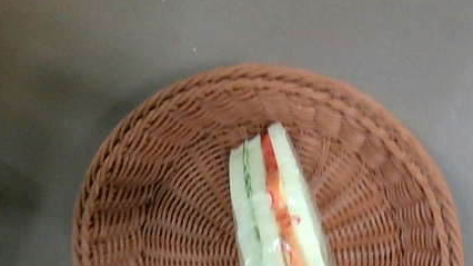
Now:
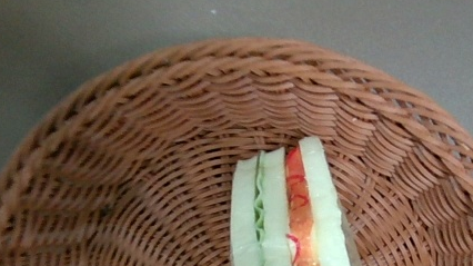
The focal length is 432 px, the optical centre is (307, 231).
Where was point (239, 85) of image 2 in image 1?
[219, 99]
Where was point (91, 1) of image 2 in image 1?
[111, 60]
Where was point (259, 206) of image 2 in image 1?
[247, 176]
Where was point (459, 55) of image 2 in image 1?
[372, 42]
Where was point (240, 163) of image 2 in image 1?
[232, 151]
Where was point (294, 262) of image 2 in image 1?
[272, 206]
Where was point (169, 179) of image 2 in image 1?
[187, 173]
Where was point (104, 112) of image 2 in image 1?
[137, 136]
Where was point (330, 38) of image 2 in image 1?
[278, 50]
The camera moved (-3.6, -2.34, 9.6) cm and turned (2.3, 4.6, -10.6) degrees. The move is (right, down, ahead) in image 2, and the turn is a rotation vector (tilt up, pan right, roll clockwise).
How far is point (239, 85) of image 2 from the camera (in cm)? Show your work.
Match in image 1: (219, 99)
Lens distortion: small
Without the rotation = (219, 99) rotated by (-2.3, -4.6, 10.6) degrees = (208, 98)
Parallax in x = 208 - 239 = -31 px
Pixels from centre = 208 - 307 = -99 px
Depth = (focal length * move right - pixels from centre * move ahead) / parallax = (432 * (-3.6) - (-99) * 9.6) / (-31) = (-1555.2 - (-950.4)) / (-31) = -604.8 / (-31) = 19.5 cm
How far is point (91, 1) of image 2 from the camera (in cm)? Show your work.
Match in image 1: (111, 60)
Lens distortion: small
Without the rotation = (111, 60) rotated by (-2.3, -4.6, 10.6) degrees = (106, 37)
Parallax in y = 37 - 1 = 36 px
Pixels from centre = 37 - 231 = -194 px
Depth = (focal length * move down - pixels from centre * move ahead) / parallax = (432 * (-2.34) - (-194) * 9.6) / 36 = (-1010.88 - (-1862.4)) / 36 = 851.52 / 36 = 23.7 cm
